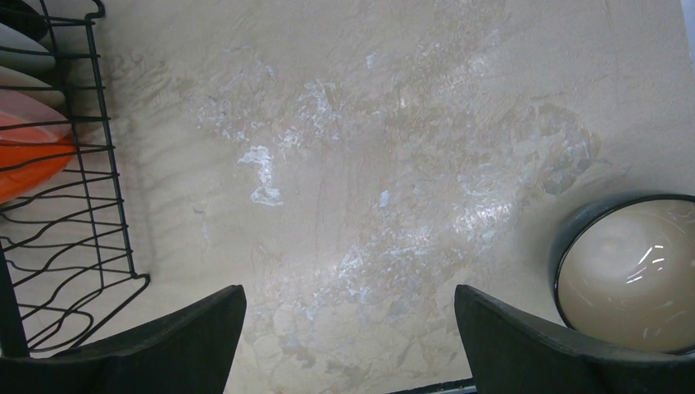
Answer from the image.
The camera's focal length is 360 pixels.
Distance from the fingertips to the rack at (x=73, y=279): forty-three centimetres.
